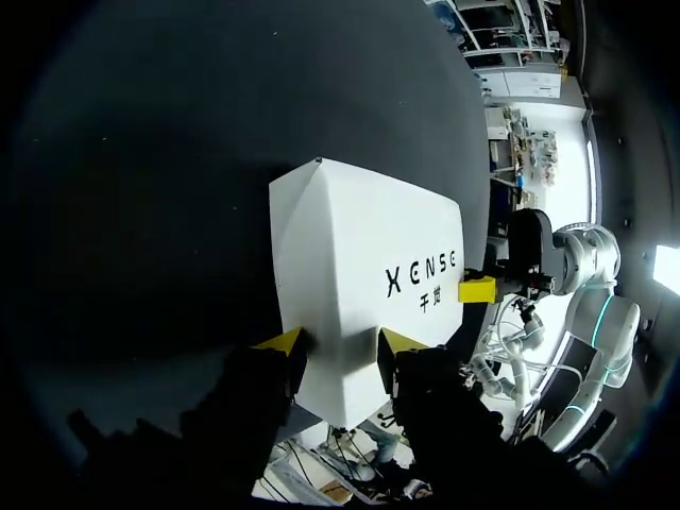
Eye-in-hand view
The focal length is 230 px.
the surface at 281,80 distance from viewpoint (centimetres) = 10.4
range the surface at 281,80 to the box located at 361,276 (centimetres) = 12.4
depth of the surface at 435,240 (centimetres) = 15.9
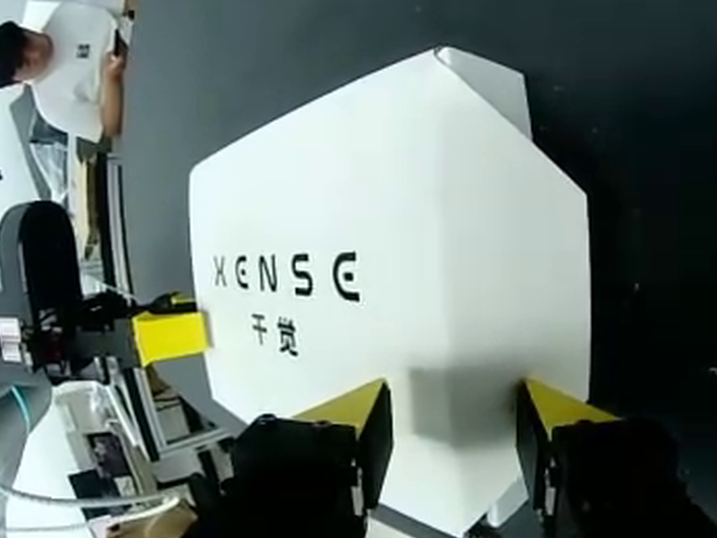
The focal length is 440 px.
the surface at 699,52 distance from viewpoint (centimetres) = 8.1
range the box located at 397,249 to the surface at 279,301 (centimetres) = 7.1
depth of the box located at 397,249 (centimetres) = 11.6
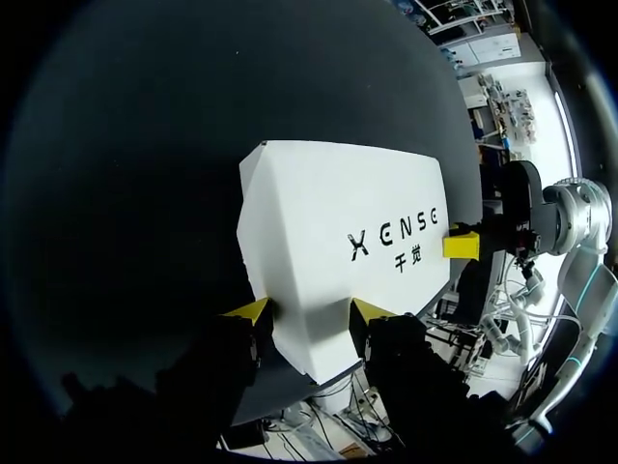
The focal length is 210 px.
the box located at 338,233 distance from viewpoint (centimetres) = 10.8
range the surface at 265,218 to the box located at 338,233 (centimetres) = 3.9
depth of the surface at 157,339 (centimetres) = 9.3
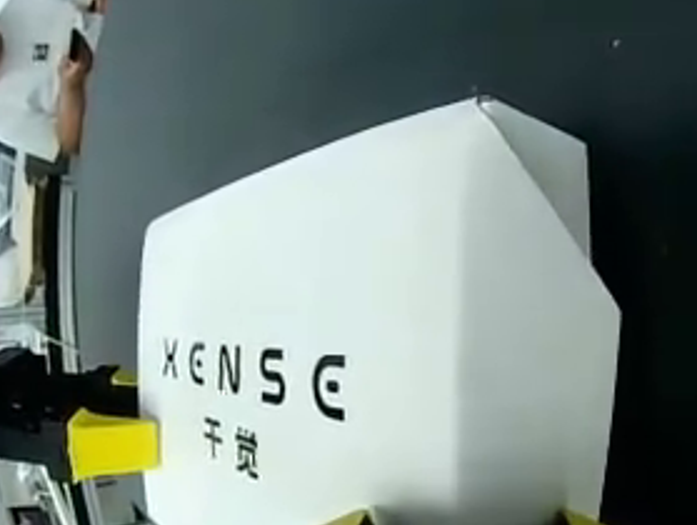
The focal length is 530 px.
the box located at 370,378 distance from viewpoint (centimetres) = 11.2
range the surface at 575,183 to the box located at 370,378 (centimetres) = 6.6
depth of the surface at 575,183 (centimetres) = 11.6
